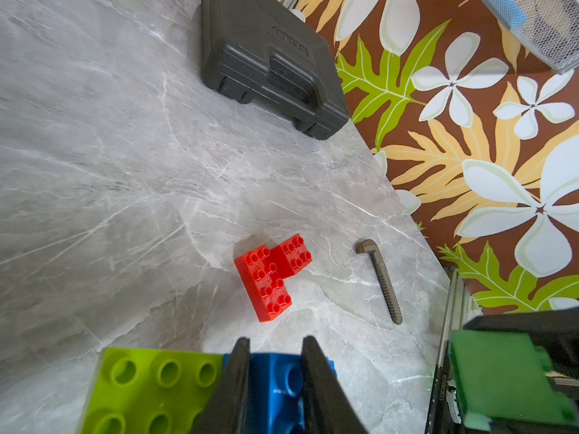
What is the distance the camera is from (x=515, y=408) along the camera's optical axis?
0.099m

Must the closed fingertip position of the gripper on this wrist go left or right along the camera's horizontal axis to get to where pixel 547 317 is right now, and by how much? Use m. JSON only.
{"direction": "right", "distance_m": 0.119}

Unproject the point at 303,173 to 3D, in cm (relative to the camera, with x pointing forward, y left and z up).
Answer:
(37.4, -2.0, 6.2)

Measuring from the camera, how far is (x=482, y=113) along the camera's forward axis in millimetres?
479

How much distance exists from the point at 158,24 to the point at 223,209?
0.243m

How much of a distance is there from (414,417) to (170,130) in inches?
17.68

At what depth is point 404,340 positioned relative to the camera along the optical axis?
1.249 feet

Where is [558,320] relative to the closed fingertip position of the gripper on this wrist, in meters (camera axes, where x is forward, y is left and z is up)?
(0.018, -0.122, 0.008)

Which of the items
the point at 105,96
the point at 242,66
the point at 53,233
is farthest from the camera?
the point at 242,66

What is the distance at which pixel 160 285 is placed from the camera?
0.633ft

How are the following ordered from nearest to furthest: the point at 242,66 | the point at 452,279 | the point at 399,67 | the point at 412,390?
the point at 242,66
the point at 412,390
the point at 399,67
the point at 452,279

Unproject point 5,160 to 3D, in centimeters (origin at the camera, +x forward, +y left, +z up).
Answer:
(15.7, 19.9, 3.7)

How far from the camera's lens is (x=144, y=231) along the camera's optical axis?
199mm

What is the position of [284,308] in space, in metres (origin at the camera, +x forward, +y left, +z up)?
(0.241, 0.006, -0.084)

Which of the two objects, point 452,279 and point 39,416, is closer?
point 39,416

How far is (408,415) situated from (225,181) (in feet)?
1.191

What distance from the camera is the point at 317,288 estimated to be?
0.999 feet

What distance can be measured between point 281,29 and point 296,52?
0.129ft

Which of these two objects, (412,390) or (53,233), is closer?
(53,233)

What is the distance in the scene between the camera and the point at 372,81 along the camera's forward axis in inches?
22.21

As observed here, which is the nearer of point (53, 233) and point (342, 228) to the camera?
point (53, 233)

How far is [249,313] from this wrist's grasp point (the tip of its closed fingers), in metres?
0.148

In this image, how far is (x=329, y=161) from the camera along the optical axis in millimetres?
434

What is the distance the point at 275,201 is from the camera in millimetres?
313

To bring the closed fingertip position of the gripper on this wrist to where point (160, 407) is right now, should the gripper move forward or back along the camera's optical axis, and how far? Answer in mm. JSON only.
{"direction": "back", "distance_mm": 17}

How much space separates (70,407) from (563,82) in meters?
0.695

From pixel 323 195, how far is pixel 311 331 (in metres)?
0.189
